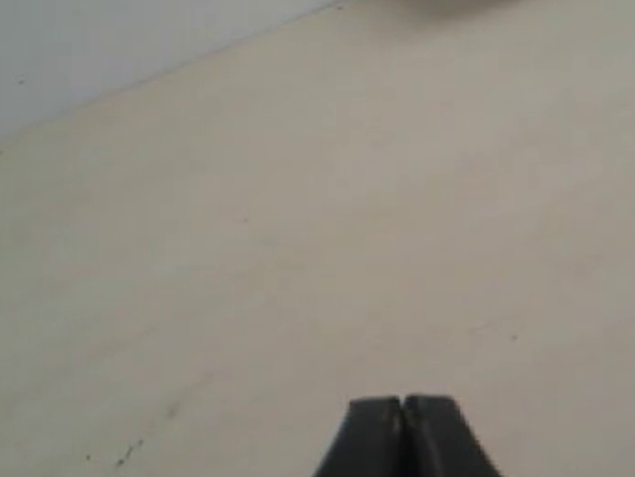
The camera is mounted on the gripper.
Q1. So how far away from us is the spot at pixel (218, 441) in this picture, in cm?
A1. It's 36.7cm away.

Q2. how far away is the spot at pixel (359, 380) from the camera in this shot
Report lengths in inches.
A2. Maybe 14.5in.

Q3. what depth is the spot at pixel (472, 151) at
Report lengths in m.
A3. It's about 0.473m away.

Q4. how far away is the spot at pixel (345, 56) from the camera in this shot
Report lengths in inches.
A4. Roughly 24.0in.

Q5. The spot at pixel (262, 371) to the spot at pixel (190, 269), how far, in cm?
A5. Around 9.6cm.

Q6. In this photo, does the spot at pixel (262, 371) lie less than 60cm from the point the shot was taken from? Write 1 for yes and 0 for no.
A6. 1

